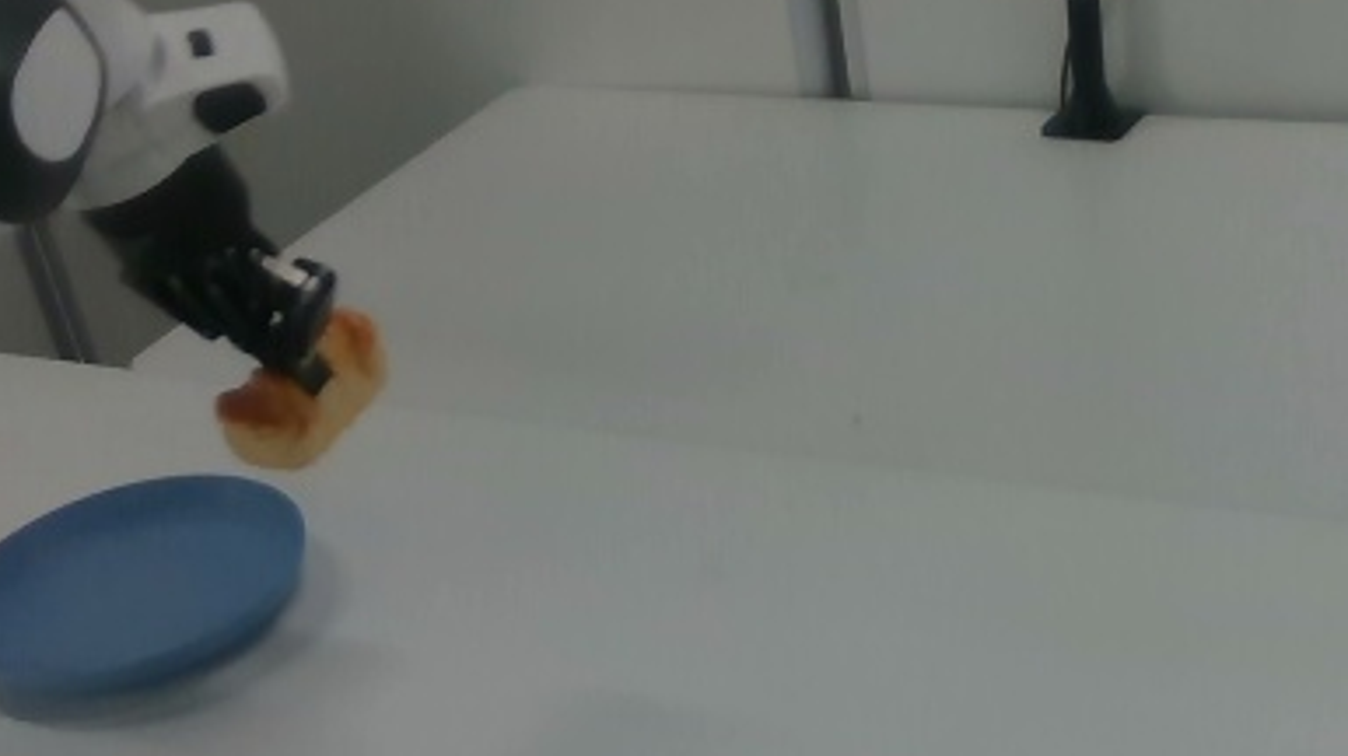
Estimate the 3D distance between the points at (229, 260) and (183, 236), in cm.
3.3
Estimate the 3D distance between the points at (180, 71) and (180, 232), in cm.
8.2
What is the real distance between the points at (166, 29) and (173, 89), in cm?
4.6
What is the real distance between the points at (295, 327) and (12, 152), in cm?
23.4
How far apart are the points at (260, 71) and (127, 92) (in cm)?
6.0
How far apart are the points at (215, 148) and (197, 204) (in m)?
0.03
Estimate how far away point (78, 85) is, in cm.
89.9
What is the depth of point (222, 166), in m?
1.04
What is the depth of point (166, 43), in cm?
99.4
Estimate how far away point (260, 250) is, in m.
1.07
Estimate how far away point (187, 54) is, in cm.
99.1
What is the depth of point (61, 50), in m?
0.89
